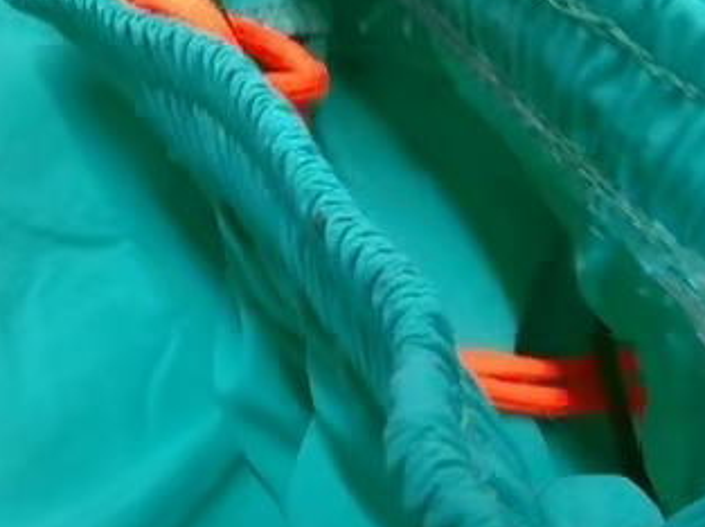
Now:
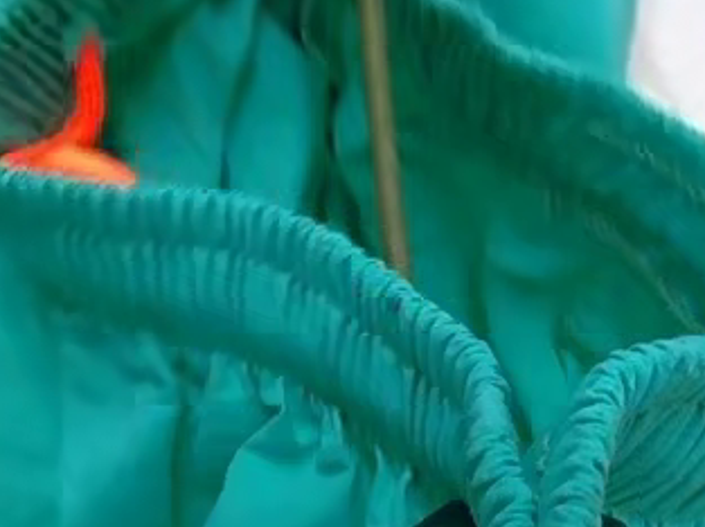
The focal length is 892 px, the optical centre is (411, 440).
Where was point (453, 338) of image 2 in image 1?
moved
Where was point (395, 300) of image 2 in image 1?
moved
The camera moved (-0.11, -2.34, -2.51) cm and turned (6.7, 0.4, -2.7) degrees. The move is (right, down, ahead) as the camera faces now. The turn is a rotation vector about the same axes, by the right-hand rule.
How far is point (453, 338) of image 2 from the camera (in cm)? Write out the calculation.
Match in image 1: it moved, so can't triangulate
Depth by eye ≈ 8.8 cm
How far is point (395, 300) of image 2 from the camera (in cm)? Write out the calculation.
Match in image 1: it moved, so can't triangulate
Depth by eye ≈ 9.3 cm
